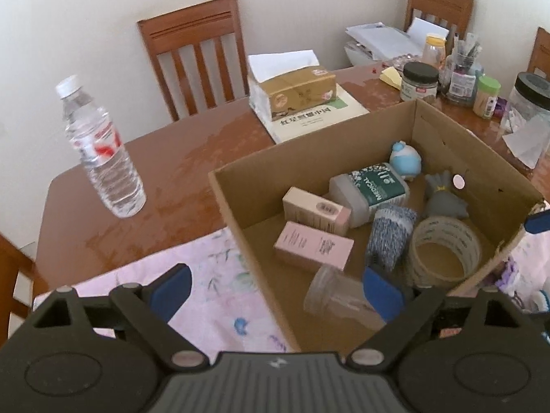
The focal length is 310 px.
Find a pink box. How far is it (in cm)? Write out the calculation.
Position in the image: (313, 244)
Edge pixels: (278, 239), (347, 260)
Span in the image = √((347 - 278)² + (260 - 239)²) = 72 px
Physical span ≈ 7.9 cm
Distance from the camera = focal length · physical span / span in the image = 310 · 7.9 / 72 = 34.0 cm
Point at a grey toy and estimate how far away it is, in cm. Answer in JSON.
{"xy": [443, 199], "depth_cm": 33.0}
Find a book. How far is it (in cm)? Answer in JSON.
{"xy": [314, 120], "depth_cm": 50.4}
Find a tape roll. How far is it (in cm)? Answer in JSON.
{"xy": [445, 252], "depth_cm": 32.3}
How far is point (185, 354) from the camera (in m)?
0.060
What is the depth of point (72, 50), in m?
0.881
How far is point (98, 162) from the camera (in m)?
0.352
